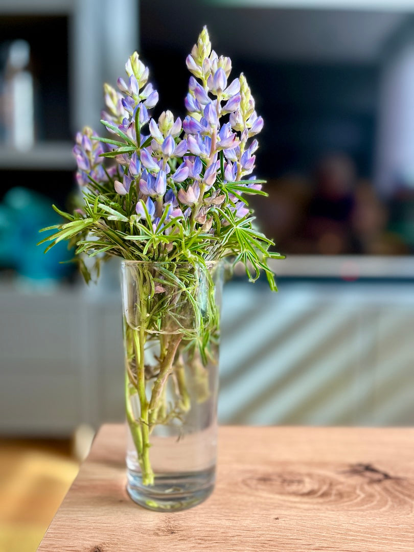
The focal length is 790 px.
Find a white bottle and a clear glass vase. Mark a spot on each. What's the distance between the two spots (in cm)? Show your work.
White bottle: at (19, 97), depth ≈ 156.9 cm
Clear glass vase: at (170, 380), depth ≈ 64.4 cm
Gap across the image ≈ 56.0 cm
Depth gap = 156.9 − 64.4 = 92.5 cm
Straight-line distance = √(gap across the image² + depth gap²) = √(56.0² + 92.5²) = 108.1 cm
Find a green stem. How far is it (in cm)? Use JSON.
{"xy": [144, 406], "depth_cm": 63.7}
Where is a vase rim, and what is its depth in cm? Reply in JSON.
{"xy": [169, 262], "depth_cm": 59.2}
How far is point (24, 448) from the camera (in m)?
1.632
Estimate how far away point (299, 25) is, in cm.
165.4
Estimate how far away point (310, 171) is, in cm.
171.0
